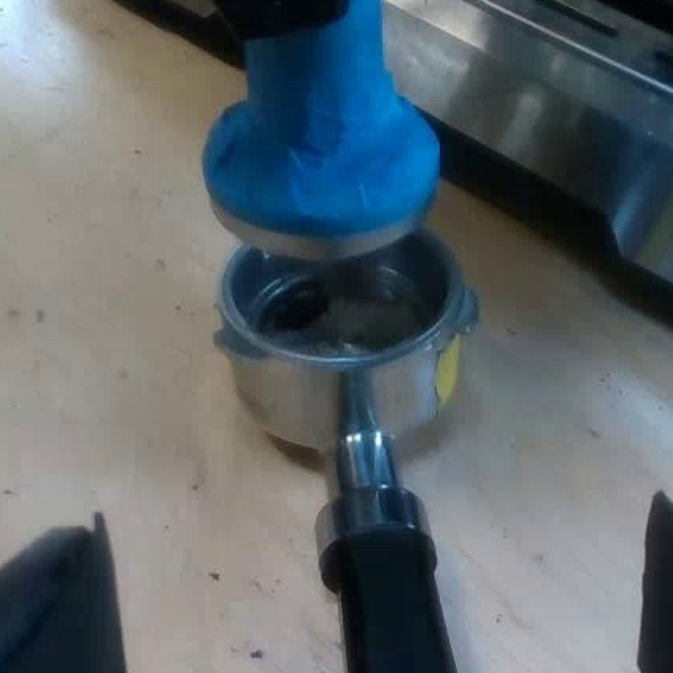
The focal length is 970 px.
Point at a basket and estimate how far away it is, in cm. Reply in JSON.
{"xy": [345, 334], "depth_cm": 25.4}
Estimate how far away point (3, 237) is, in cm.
29.1
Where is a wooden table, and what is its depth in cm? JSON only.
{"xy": [15, 310], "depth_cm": 27.3}
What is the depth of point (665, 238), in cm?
26.9
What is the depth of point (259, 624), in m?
0.218
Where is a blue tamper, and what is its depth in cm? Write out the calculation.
Location: (319, 143)
Opposite edges: (269, 36), (357, 253)
Apparent size = sqrt((357 - 269)^2 + (253 - 36)^2) = 234 px
Physical size ≈ 4.6 cm
Depth = focal length * physical size / apparent size = 970 * 4.6 / 234 = 19.1 cm
